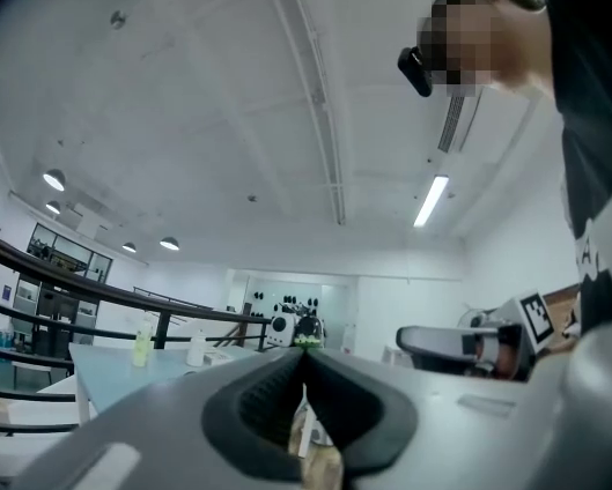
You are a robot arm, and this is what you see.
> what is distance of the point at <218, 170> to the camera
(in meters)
3.25 meters from the camera.
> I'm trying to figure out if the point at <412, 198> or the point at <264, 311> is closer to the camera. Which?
The point at <412, 198>, it seems.
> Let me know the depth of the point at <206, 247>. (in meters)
Its depth is about 4.91 meters.
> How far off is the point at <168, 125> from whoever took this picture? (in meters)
Close to 2.24 meters.
